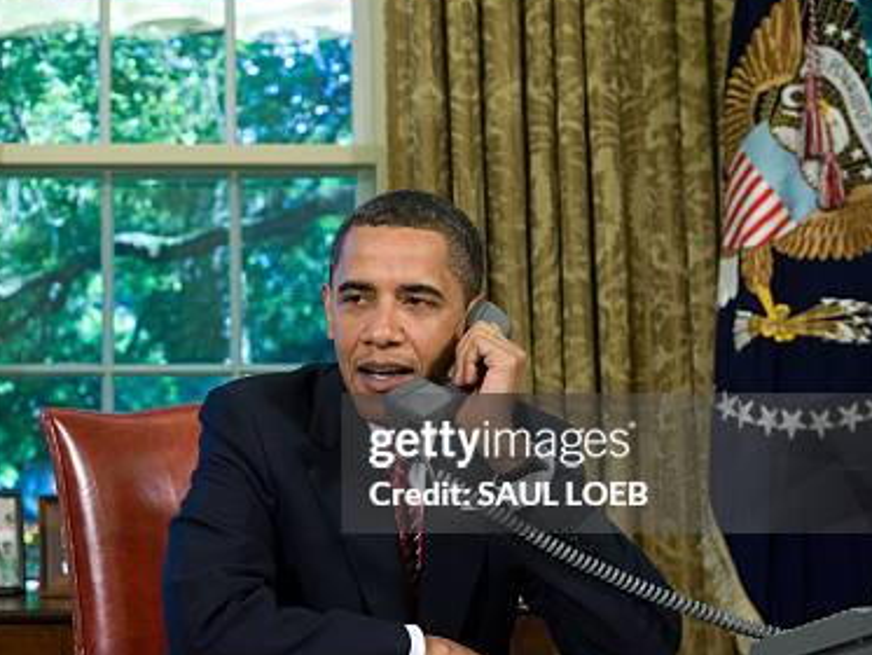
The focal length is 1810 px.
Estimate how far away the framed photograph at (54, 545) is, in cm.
389.5
